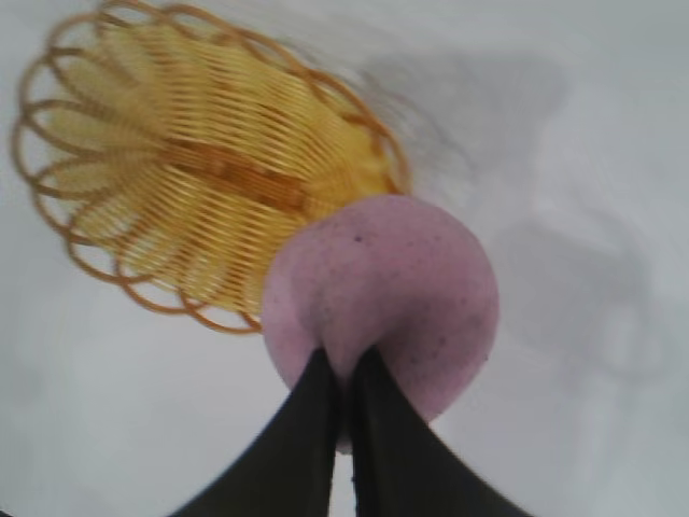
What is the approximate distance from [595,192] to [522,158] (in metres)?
0.035

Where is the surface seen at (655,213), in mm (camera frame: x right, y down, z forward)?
(134, -14, 243)

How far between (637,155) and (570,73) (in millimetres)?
46

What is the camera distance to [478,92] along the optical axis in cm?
25.0

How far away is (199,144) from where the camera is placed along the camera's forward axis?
265 mm

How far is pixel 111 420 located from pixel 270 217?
0.532 feet

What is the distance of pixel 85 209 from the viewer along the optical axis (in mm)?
273

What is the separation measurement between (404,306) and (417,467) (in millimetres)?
47

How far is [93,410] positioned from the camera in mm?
323

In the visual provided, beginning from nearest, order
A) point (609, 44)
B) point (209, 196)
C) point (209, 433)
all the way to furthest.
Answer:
point (609, 44)
point (209, 196)
point (209, 433)

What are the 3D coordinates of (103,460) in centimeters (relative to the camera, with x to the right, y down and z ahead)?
(-14.3, 12.5, 32.7)

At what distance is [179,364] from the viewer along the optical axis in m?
0.306

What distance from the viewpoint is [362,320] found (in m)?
0.116

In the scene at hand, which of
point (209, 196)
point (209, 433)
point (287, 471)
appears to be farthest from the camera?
point (209, 433)

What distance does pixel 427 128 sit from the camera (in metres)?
0.257

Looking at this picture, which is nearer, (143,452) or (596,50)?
(596,50)

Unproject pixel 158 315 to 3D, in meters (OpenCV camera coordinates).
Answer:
(-0.104, 0.037, 0.304)

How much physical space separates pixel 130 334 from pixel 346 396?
0.241 meters

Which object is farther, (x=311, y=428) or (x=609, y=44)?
(x=609, y=44)

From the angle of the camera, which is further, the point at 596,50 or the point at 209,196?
the point at 209,196

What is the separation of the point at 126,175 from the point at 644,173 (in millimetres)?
237

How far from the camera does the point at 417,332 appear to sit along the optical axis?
12.3 centimetres

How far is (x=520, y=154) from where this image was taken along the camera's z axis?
0.821 ft
